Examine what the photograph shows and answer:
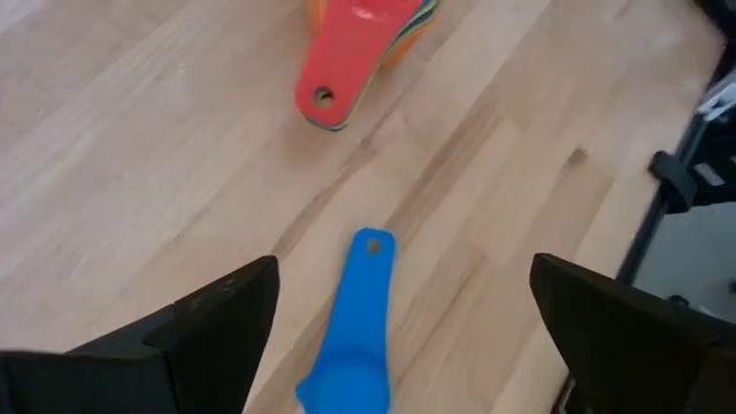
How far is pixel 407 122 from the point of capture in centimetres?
26.6

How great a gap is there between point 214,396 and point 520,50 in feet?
1.08

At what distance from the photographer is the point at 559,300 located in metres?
0.09

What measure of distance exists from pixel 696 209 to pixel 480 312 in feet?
0.80

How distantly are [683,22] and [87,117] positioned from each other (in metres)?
0.53

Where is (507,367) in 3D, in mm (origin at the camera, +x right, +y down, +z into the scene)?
(96, 110, 261)

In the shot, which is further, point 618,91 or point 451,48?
point 618,91

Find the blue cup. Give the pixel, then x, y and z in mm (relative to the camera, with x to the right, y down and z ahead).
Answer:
(353, 334), at (-11, 75, 226)

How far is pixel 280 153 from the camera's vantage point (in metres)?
0.23

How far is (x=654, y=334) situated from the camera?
6.6 cm

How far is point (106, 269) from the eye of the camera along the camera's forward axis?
198 mm

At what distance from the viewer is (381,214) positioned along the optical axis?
249mm

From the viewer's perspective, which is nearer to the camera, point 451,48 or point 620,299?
point 620,299

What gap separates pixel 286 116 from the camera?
0.24 meters

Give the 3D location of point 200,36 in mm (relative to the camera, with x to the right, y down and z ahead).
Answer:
(-107, -109, 231)

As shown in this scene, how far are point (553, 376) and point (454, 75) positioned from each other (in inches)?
9.29

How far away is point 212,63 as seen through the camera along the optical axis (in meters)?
0.23

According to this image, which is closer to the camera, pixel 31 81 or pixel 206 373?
pixel 206 373
